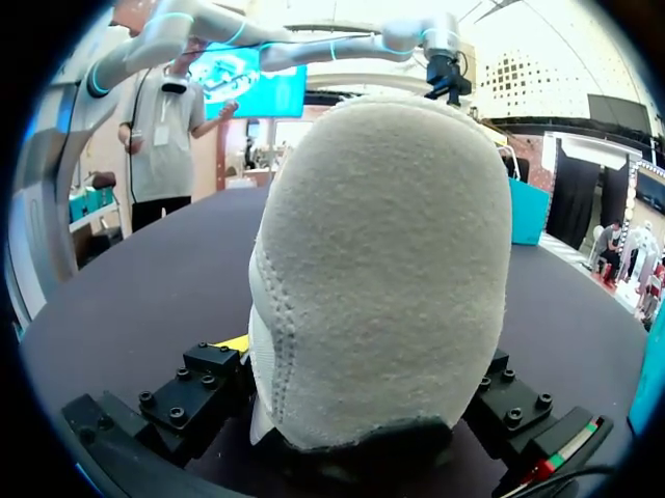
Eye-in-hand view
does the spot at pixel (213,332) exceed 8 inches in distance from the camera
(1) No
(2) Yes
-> 1
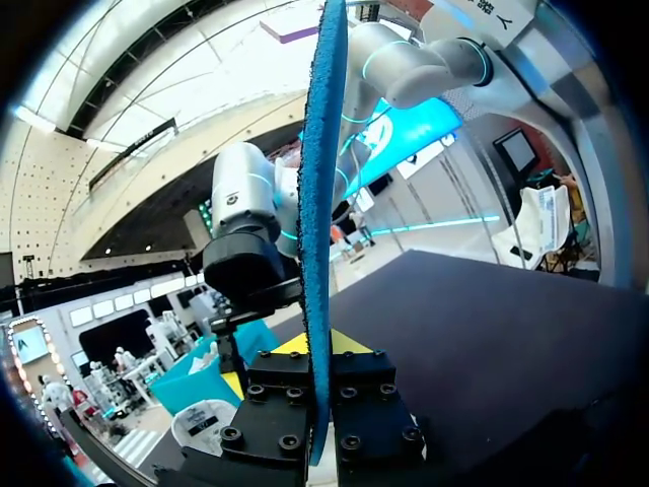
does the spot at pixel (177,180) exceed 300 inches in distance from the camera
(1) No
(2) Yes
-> 1
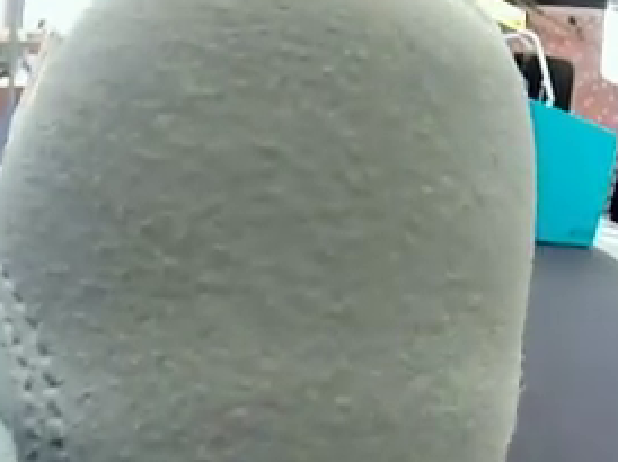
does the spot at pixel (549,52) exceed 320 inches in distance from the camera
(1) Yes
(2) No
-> 2
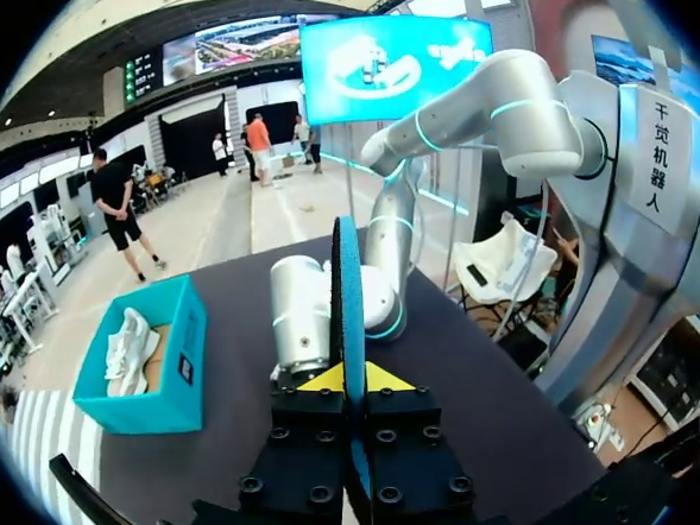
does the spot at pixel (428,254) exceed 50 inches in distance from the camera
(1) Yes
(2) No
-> 1
